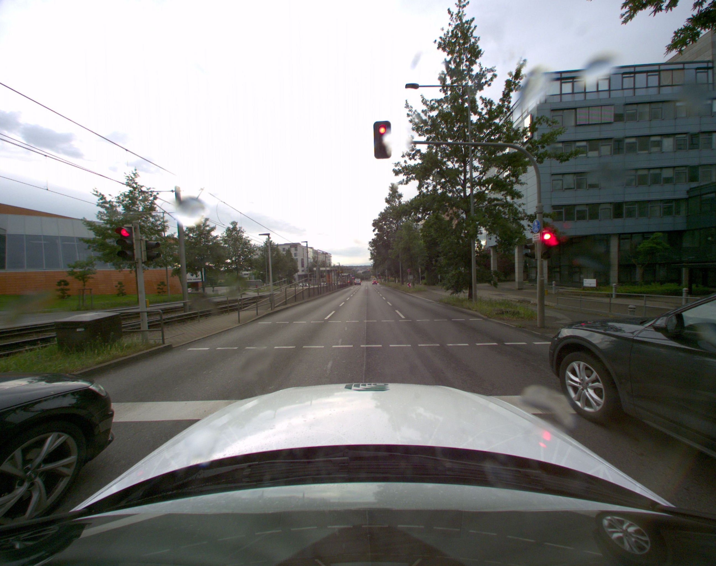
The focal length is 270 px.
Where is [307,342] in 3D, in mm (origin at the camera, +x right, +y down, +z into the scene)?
(-1473, 1575, 7074)

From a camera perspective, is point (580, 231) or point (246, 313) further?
point (580, 231)

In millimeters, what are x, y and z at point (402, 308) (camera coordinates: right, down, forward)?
(2252, 1504, 15396)

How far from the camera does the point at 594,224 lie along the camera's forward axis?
29.0m

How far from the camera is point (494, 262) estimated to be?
42325 millimetres

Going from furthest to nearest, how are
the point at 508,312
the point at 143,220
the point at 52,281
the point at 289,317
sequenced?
the point at 52,281 > the point at 143,220 > the point at 289,317 > the point at 508,312

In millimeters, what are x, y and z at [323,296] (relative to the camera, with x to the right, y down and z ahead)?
(-4292, 1580, 29436)

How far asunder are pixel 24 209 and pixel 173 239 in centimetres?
4150

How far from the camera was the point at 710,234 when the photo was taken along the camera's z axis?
2898 cm

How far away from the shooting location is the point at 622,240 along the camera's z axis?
2944 cm

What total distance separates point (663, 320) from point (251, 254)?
56425 millimetres

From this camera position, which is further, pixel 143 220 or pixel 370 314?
pixel 143 220

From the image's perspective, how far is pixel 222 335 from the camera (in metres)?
8.22

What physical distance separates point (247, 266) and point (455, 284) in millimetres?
44501

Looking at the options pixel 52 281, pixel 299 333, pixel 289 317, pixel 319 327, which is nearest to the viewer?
pixel 299 333

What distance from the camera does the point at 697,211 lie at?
95.1 feet

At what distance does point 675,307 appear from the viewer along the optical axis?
7.14 feet

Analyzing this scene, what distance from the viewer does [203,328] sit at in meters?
9.58

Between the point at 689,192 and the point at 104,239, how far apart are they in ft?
202

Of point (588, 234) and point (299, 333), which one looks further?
point (588, 234)

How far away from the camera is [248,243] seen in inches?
2205

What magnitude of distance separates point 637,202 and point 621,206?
1.68 metres

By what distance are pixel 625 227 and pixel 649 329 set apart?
3777cm
